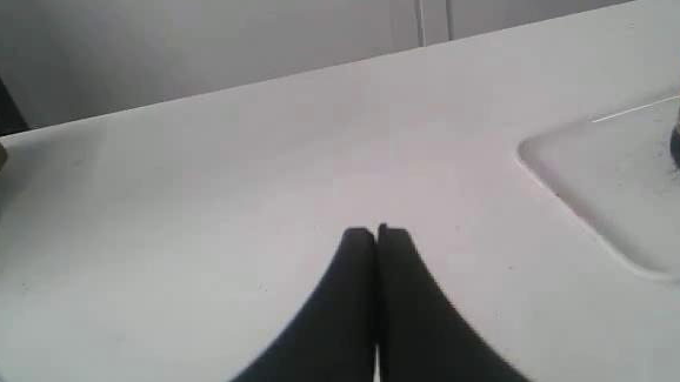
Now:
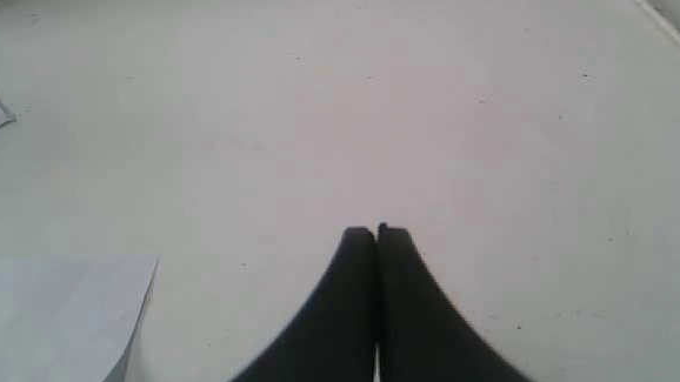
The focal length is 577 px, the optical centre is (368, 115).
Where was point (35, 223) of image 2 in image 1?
out of view
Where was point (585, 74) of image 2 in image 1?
[508, 267]
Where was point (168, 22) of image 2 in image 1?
[146, 272]
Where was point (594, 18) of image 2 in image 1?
[508, 207]
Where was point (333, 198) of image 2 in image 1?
out of view
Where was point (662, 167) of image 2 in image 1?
[580, 354]
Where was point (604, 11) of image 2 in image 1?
[515, 199]
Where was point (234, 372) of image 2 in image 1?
out of view
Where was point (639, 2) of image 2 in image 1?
[542, 187]
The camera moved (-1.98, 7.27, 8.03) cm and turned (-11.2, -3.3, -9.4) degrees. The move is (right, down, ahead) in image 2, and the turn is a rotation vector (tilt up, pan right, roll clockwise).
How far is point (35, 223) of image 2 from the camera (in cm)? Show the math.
In image 1: out of view, so can't triangulate
Estimated depth ≈ 29.8 cm
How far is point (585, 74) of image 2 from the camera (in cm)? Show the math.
In image 1: (508, 267)
Lens distortion: small
Corrected for the turn = (508, 267) rotated by (11.2, 3.3, 9.4) degrees = (521, 175)
Parallax in y = 175 - 74 = 101 px
Pixels from centre = 175 - 115 = 60 px
Depth = (focal length × move down - pixels from centre × move ahead) / parallax = (577 × 7.27 - 60 × 8.03) / 101 = (4194.79 - 481.8) / 101 = 3712.99 / 101 = 36.8 cm
